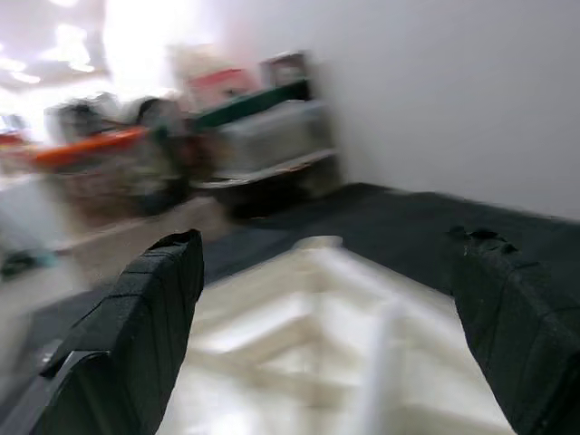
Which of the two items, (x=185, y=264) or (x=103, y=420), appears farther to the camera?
(x=185, y=264)

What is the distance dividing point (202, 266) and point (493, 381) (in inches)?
3.04

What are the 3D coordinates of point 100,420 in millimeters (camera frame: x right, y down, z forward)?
(-31, 34, 60)

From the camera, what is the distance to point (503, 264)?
0.260ft

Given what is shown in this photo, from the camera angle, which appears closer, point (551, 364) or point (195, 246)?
point (551, 364)

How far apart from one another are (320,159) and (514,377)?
3.068ft

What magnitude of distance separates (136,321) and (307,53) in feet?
3.350

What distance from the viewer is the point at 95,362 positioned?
0.058m

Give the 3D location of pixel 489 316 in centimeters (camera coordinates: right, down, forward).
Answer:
(4.5, 2.3, 8.1)

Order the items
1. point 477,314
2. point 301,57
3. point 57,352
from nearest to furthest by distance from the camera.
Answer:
point 57,352
point 477,314
point 301,57

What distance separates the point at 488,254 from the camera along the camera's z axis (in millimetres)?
84

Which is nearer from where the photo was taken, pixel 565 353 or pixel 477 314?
pixel 565 353

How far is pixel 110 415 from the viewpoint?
0.203 feet

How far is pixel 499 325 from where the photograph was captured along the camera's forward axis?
78 mm

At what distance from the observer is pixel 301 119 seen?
3.129 feet

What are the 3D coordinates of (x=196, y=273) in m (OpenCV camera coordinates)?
(-0.025, 0.016, 0.099)

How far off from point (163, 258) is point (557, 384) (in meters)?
0.080

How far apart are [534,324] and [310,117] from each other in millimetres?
938

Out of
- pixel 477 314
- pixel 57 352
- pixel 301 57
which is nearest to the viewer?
pixel 57 352

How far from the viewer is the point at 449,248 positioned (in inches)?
3.91

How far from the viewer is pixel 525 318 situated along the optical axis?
70 millimetres

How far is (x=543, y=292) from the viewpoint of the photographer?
7.0 cm
